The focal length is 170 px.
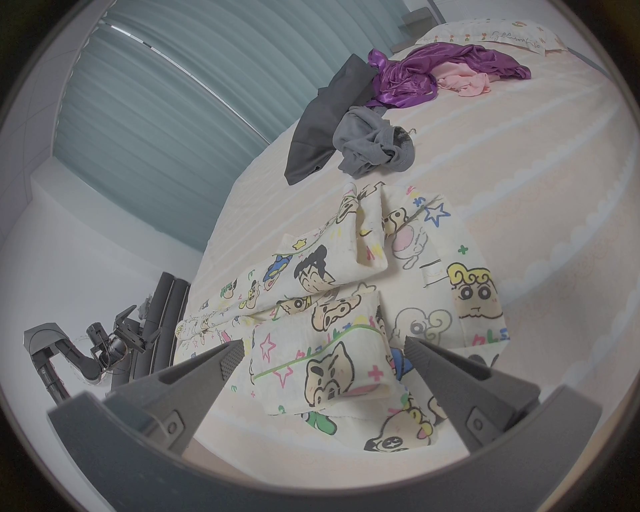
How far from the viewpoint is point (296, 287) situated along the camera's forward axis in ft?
0.51

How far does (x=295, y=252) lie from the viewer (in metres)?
0.23

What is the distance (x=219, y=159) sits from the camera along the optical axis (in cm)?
128.5

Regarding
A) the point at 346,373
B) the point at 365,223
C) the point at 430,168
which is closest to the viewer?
the point at 346,373

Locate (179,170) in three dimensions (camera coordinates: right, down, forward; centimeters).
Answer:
(-133.7, -81.8, 125.3)

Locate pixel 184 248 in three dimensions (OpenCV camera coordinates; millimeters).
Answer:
(-1733, -109, 1867)

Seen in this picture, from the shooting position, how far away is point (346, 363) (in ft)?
0.33

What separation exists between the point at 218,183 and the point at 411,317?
1880 mm

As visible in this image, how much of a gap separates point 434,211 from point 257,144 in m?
1.55

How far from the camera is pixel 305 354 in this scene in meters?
0.12

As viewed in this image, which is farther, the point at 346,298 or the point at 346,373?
the point at 346,298

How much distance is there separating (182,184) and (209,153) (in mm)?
478

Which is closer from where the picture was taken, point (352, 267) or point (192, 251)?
point (352, 267)

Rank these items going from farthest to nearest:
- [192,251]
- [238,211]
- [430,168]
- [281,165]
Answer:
[192,251] → [238,211] → [281,165] → [430,168]

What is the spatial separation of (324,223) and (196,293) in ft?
1.85

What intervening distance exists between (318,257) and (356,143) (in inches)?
6.66

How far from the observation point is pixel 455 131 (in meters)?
0.16

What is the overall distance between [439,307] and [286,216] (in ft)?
0.95

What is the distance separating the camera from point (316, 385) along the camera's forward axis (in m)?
0.10

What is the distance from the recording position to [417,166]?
0.18m

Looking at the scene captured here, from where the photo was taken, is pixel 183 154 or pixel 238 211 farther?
pixel 183 154

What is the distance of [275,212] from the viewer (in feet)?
1.21

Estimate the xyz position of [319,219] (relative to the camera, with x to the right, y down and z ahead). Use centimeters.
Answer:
(0.0, -5.6, 25.3)
